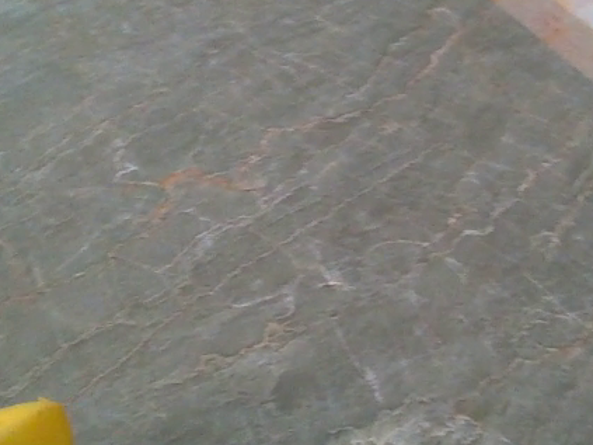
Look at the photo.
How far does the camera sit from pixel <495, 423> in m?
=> Maybe 0.164 m.
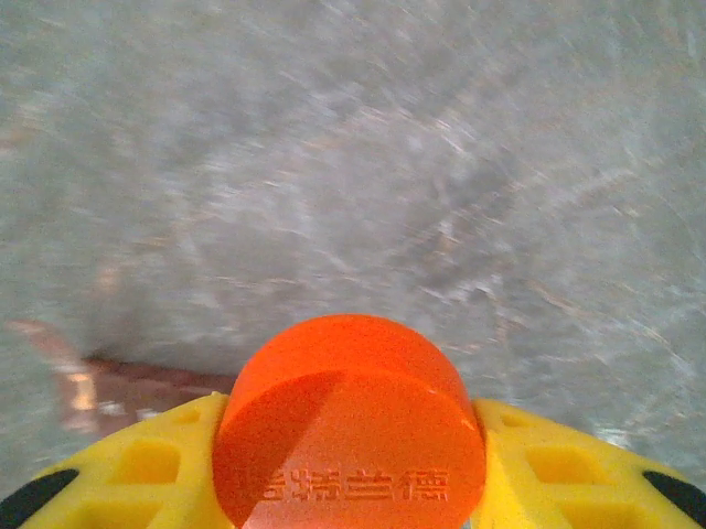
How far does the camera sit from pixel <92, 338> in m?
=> Maybe 0.261 m.
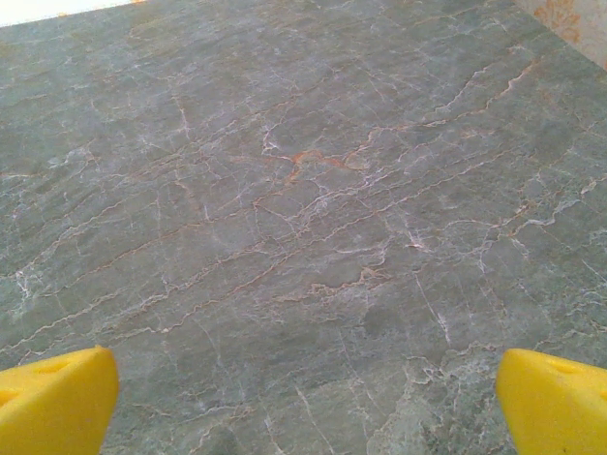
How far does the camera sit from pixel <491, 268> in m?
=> Maybe 0.165 m.
